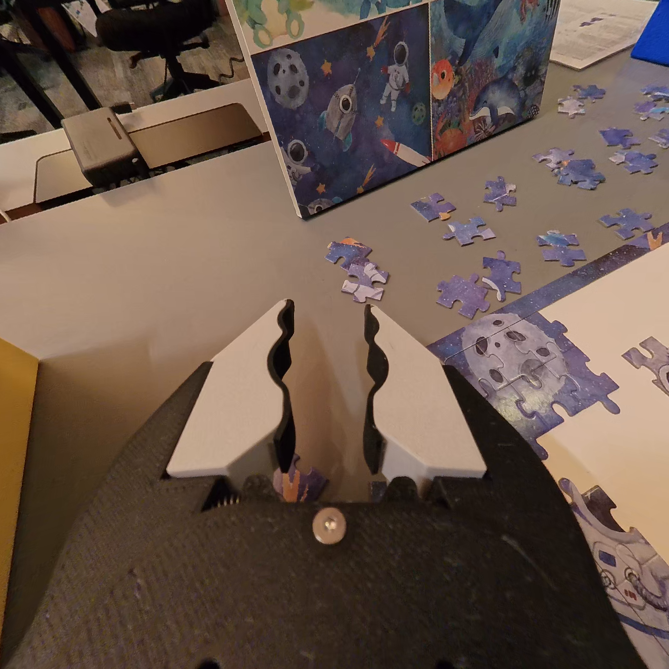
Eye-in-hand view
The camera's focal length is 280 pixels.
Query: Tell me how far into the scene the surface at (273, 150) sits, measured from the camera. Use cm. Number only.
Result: 32.0
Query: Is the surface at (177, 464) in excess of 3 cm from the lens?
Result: Yes.
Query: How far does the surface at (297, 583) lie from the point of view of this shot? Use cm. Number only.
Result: 4.3
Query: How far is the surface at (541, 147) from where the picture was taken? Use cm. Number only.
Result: 29.0
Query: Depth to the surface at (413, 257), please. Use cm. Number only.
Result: 23.0
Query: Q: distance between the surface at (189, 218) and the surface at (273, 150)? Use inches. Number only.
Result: 5.1
